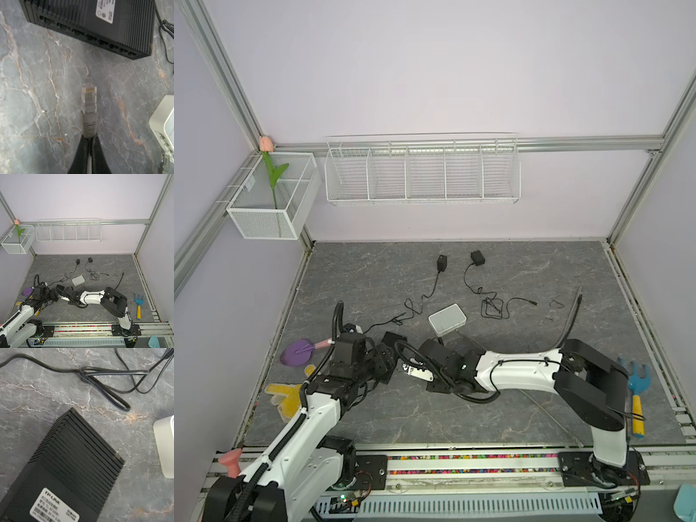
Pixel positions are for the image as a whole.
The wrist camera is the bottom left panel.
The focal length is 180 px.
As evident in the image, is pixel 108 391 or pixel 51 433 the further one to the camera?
pixel 108 391

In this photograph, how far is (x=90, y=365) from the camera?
204mm

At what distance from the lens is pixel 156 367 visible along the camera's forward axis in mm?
274

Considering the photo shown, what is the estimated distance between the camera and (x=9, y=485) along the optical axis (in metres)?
0.13

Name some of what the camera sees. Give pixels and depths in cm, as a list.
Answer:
- black switch (42, 465): 12.3 cm

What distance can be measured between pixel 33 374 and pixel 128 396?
117mm

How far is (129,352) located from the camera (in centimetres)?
24.6

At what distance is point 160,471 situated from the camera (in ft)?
0.78

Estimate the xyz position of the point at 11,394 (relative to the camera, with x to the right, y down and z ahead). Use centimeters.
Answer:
(-6.4, -3.2, 14.6)

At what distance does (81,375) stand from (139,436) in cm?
9.8

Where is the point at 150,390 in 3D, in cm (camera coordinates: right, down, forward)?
(7.1, -4.9, 24.0)

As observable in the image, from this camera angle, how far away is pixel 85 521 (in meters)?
0.14

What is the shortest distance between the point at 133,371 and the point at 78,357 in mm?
72

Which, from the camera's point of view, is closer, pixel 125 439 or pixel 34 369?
pixel 34 369

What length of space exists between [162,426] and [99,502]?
13.3cm

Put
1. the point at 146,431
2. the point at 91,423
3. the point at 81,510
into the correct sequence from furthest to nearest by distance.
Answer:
the point at 146,431 → the point at 91,423 → the point at 81,510

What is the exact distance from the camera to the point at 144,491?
8.50 inches

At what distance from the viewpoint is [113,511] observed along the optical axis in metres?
0.18
